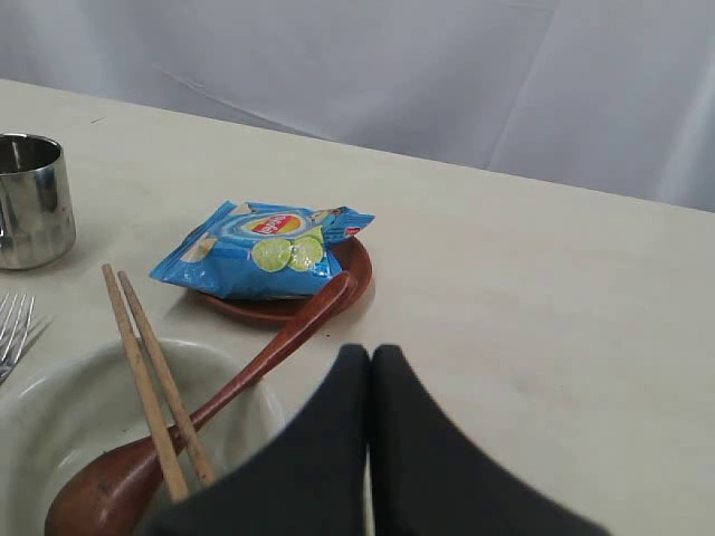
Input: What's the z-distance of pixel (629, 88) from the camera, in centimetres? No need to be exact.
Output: 79 cm.
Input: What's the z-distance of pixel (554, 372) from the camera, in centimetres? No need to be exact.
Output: 39 cm.
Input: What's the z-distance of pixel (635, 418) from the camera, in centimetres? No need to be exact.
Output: 36 cm.
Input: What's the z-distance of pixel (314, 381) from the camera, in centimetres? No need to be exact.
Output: 35 cm.
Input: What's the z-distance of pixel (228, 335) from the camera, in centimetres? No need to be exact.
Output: 37 cm.
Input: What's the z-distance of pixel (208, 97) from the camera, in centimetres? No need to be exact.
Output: 89 cm.
